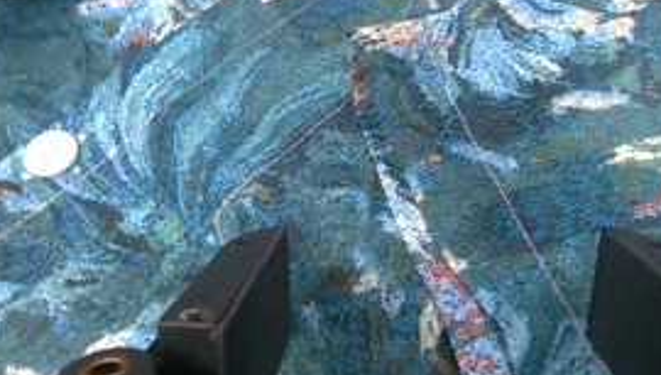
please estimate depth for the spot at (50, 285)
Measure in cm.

12.5 centimetres from the camera.

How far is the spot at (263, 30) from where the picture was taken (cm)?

Roughly 14.8 centimetres from the viewpoint.

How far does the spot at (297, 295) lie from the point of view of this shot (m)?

Estimated at 0.095 metres.

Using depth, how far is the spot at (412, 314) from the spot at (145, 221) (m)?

approx 0.067 metres

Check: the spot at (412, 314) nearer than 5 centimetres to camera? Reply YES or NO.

NO

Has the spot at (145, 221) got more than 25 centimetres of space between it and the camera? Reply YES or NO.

NO

